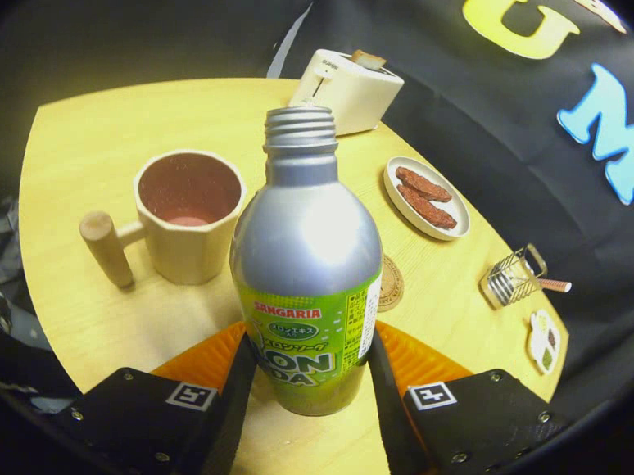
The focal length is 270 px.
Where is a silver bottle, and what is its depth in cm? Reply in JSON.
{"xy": [306, 260], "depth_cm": 8.4}
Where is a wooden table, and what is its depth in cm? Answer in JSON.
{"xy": [126, 324], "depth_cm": 18.6}
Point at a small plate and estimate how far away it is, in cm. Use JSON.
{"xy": [426, 197], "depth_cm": 45.5}
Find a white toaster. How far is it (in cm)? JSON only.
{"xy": [347, 88], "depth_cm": 40.8}
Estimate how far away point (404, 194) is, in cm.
43.2
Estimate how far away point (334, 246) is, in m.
0.087
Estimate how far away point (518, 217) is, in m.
0.559
